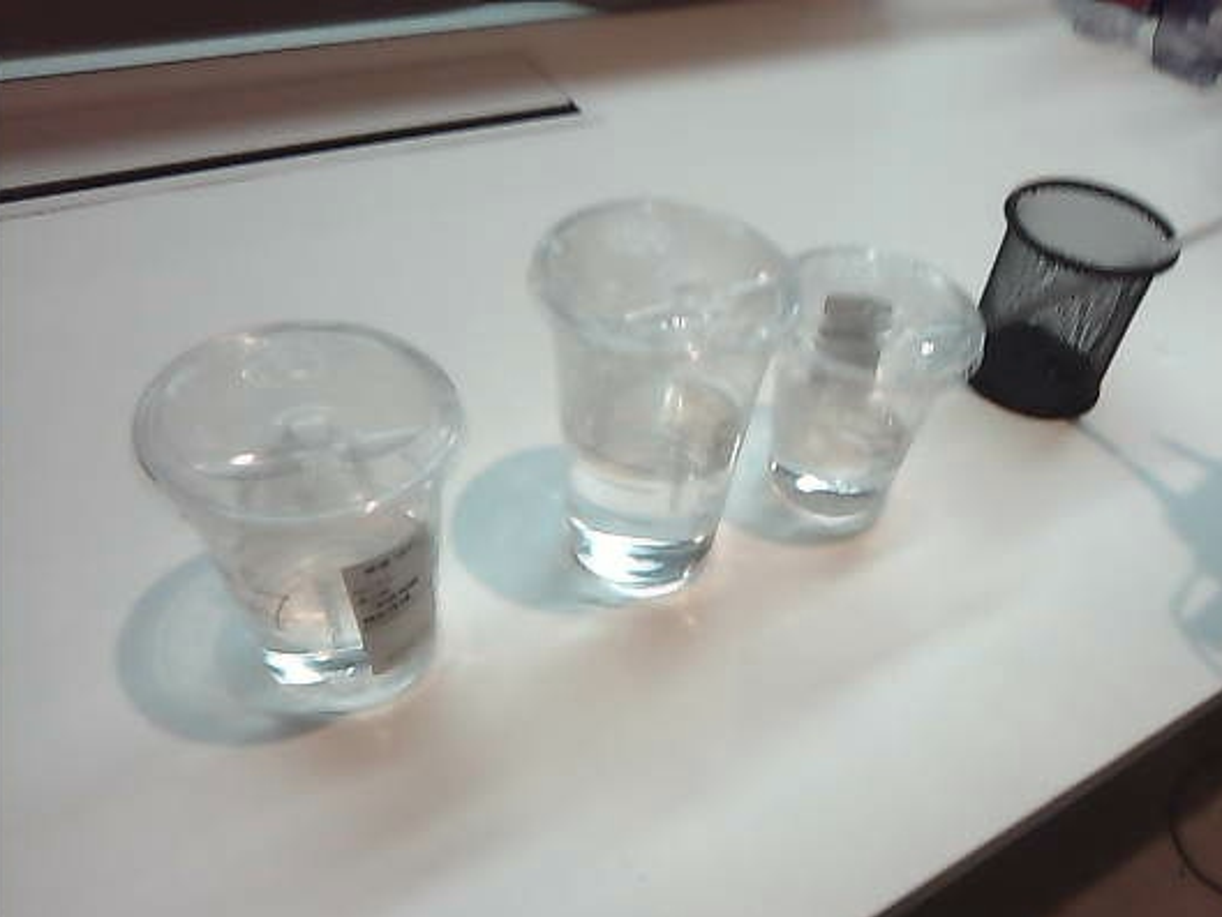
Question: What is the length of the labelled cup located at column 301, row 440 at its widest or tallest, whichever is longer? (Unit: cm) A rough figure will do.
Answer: 13

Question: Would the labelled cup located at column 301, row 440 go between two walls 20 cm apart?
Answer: Yep

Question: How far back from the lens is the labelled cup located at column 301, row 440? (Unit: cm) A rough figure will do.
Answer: 32

